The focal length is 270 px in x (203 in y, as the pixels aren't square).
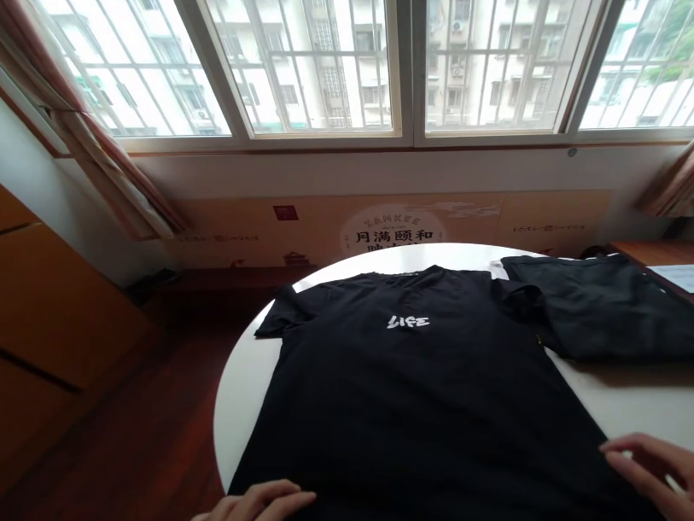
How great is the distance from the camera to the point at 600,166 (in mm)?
1113

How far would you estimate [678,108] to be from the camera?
3.792 feet

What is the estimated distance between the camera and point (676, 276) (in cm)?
81.5

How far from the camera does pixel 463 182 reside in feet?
4.18

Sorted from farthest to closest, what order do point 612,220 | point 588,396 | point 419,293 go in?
1. point 612,220
2. point 419,293
3. point 588,396

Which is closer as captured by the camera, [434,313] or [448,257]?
[434,313]

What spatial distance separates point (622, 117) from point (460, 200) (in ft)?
4.70

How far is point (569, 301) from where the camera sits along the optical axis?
0.41m

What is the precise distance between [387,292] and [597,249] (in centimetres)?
132.5

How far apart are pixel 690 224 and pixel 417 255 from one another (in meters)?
1.64

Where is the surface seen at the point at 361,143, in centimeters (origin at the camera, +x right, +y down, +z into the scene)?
(7.0, -69.7, 124.5)

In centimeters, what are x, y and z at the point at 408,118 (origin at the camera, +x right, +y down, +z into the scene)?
(26.7, -81.2, 114.8)

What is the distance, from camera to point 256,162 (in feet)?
4.61

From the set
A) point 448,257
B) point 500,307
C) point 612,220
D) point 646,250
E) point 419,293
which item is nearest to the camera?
point 500,307

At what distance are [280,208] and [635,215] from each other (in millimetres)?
1948

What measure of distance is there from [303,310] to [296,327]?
54mm

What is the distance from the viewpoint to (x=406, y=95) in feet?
3.61

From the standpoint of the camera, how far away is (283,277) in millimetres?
1876

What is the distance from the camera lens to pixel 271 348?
0.49 meters

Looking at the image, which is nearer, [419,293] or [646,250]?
[419,293]

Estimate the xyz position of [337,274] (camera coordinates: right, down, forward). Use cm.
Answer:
(-2.0, 4.7, 69.1)

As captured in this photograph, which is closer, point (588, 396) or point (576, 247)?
point (588, 396)

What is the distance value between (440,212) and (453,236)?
0.20m
